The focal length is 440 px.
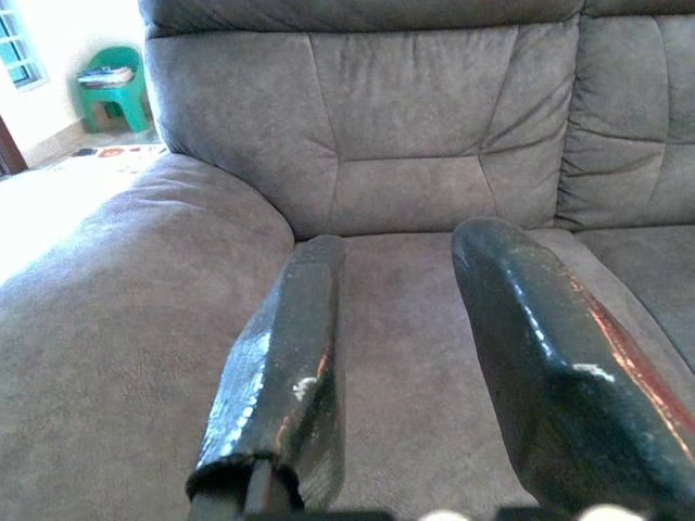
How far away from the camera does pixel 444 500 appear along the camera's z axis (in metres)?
0.371

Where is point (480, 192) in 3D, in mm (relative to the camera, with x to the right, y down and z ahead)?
(213, -99, 705)

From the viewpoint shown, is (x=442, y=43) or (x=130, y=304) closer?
(x=130, y=304)

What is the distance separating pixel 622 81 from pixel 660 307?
35.5 cm

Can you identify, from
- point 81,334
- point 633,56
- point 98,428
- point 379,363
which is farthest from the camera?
point 633,56

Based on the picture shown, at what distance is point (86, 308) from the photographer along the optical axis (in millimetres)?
398

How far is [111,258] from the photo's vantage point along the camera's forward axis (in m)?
0.461

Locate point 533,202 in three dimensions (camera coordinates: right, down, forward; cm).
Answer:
(30.7, -8.5, 72.2)

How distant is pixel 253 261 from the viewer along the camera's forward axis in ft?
1.903

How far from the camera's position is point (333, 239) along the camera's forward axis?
0.291 ft

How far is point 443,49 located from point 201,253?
1.536 ft

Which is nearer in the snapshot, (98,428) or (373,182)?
(98,428)

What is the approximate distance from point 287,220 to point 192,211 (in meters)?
0.175

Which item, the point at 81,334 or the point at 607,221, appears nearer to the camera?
the point at 81,334

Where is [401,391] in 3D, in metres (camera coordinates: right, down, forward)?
(0.054, 0.140, 0.444)

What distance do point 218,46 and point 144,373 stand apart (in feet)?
1.671

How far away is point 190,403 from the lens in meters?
0.378

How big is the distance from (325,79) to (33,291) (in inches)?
18.55

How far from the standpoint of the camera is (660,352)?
0.490 m

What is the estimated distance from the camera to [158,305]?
1.409ft

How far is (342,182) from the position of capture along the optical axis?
69.6cm

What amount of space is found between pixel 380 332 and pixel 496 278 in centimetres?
44.8

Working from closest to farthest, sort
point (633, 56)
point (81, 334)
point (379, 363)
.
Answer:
point (81, 334) < point (379, 363) < point (633, 56)
